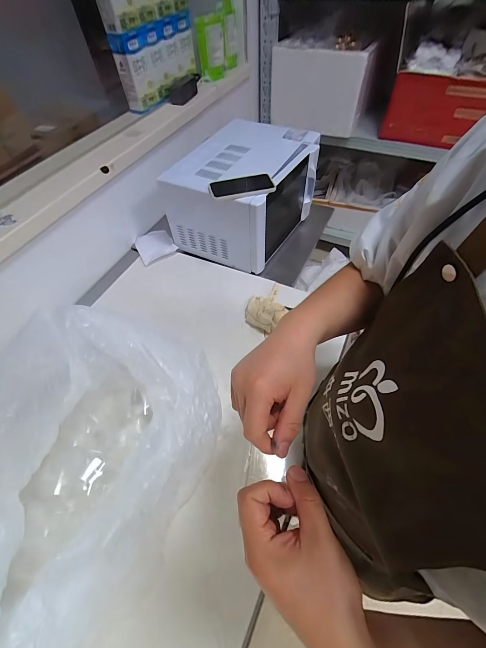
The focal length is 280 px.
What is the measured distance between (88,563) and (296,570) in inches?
13.79

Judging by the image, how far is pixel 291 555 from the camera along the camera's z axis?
0.705 feet

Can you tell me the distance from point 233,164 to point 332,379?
693mm

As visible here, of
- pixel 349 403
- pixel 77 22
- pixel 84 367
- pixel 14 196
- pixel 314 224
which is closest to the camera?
pixel 349 403

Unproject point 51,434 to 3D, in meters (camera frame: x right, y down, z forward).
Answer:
(-0.352, 0.203, 0.524)

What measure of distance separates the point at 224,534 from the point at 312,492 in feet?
1.25

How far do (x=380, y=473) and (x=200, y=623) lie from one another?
1.488 feet

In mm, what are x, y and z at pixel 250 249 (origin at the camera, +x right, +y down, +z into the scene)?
(23, -220, 835)

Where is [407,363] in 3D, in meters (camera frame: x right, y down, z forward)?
(0.151, 0.036, 0.261)

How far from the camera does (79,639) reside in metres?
0.38

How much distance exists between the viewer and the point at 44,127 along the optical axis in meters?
1.07

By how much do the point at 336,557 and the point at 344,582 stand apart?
0.57 inches

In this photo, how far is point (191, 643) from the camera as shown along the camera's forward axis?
1.479 ft

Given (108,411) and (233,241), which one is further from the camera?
(233,241)

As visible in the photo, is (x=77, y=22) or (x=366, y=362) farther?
(x=77, y=22)

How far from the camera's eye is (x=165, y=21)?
33.04 inches

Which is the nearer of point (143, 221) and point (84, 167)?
point (84, 167)

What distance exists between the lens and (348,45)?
1.18m

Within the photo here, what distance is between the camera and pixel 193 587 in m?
0.49

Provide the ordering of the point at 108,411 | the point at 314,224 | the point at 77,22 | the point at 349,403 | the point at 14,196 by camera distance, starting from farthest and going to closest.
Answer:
the point at 77,22
the point at 314,224
the point at 14,196
the point at 108,411
the point at 349,403

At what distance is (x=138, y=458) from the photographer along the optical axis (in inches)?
19.88

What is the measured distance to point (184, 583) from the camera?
487 mm

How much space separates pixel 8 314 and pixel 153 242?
18.74 inches
